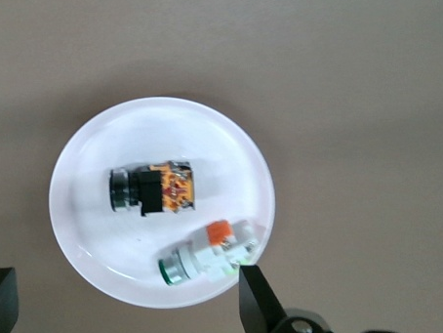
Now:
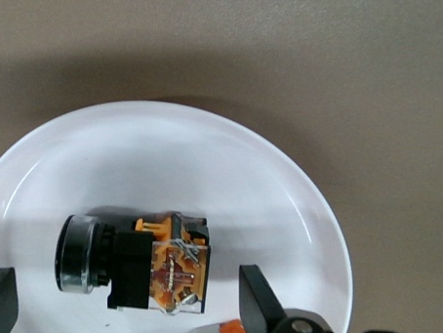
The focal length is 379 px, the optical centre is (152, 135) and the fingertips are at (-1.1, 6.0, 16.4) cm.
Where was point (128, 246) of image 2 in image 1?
[147, 178]
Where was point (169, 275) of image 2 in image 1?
[172, 191]
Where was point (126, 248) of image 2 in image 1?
[146, 178]
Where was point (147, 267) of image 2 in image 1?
[159, 187]
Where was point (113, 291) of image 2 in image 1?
[143, 205]
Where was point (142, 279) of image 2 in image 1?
[158, 195]
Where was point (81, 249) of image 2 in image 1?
[123, 185]
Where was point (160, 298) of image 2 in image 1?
[169, 205]
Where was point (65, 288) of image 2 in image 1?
[116, 209]
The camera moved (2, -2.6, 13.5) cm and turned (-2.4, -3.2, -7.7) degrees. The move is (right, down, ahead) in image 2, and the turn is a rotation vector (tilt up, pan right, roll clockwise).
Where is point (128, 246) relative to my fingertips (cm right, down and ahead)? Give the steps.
Match in image 1: (147, 178)
Lens distortion: small
Without the rotation = (147, 178) rotated by (2.4, 3.2, 7.7) degrees = (163, 162)
Disparity in y = 162 - 246 = -84 px
Pixels from centre = 162 - 135 = 27 px
Depth = (focal length × move down - pixels from centre × move ahead) / disparity = (379 × (-2.6) - 27 × 13.5) / (-84) = (-985.4 - 364.5) / (-84) = -1349.9 / (-84) = 16.1 cm
Right of the camera = (x - centre x) × depth / focal length = (128 - 152) × 16.1 / 379 = -1.0 cm
Down from the camera = (y - centre y) × depth / focal length = (246 - 135) × 16.1 / 379 = 4.7 cm
Offset = (right, down, depth) - fingertips = (-1.0, 4.7, 16.1) - (-1.1, 6.0, 16.4) = (0.1, -1.3, -0.3) cm
Would closing now pinch that exact spot? maybe
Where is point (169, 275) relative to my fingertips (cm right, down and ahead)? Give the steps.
Match in image 1: (172, 191)
Lens distortion: small
Without the rotation = (172, 191) rotated by (2.4, 3.2, 7.7) degrees = (186, 179)
Disparity in y = 179 - 275 = -96 px
Pixels from centre = 179 - 135 = 44 px
Depth = (focal length × move down - pixels from centre × move ahead) / disparity = (379 × (-2.6) - 44 × 13.5) / (-96) = (-985.4 - 594) / (-96) = -1579.4 / (-96) = 16.5 cm
Right of the camera = (x - centre x) × depth / focal length = (169 - 152) × 16.5 / 379 = 0.7 cm
Down from the camera = (y - centre y) × depth / focal length = (275 - 135) × 16.5 / 379 = 6.1 cm
Offset = (right, down, depth) - fingertips = (0.7, 6.1, 16.5) - (-1.1, 6.0, 16.4) = (1.8, 0.1, 0.1) cm
Would closing now pinch that exact spot? yes
